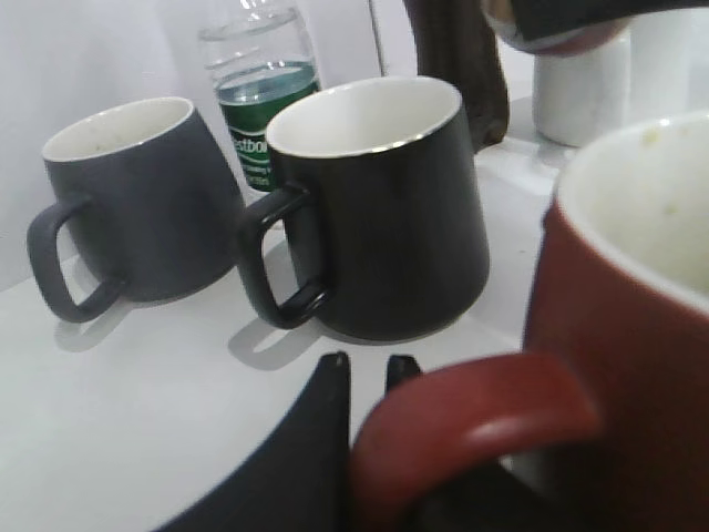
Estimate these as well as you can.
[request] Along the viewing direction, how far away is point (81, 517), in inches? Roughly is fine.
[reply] 7 inches
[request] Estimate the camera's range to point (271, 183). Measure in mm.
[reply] 307 millimeters
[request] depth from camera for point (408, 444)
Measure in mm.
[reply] 67 millimeters
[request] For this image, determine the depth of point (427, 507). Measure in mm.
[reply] 66 millimeters
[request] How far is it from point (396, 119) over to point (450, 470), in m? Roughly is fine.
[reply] 0.20 meters
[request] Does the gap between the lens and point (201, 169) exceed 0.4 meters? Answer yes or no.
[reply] no
